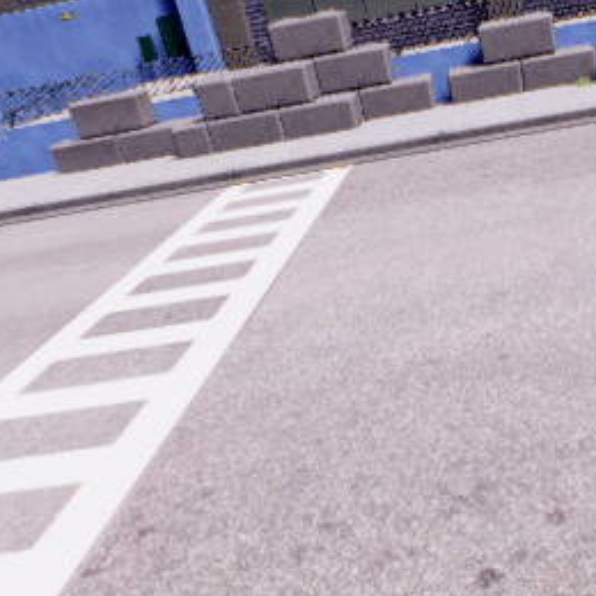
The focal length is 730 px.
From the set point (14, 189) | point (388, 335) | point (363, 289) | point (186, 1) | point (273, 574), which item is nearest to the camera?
point (273, 574)

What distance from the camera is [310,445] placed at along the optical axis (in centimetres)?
642

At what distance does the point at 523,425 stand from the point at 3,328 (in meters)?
8.52

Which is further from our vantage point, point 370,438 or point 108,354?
point 108,354

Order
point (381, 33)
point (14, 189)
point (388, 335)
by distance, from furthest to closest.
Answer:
point (14, 189) > point (381, 33) > point (388, 335)

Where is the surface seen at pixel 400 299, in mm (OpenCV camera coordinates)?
(1287, 22, 8912)

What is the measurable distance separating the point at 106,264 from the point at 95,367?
4.68m

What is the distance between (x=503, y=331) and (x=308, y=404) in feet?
6.98

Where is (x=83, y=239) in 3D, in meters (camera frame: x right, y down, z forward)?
(-4.06, -1.13, 16.15)

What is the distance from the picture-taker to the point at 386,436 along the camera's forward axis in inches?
244

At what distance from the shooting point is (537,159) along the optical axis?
44.2 feet

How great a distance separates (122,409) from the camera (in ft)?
26.8

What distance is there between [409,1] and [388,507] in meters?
19.5

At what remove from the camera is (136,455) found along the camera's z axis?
23.5 feet

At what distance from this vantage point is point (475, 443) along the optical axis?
18.7 ft

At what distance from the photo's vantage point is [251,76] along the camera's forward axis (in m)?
19.9

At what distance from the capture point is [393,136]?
17.6 meters

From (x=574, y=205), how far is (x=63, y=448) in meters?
7.47

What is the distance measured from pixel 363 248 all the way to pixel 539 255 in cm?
295

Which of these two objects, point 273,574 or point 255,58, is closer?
point 273,574

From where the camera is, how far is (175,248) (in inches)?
541

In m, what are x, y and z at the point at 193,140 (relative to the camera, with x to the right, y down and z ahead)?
(-2.53, -4.15, 20.97)

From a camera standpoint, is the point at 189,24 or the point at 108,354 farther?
the point at 189,24
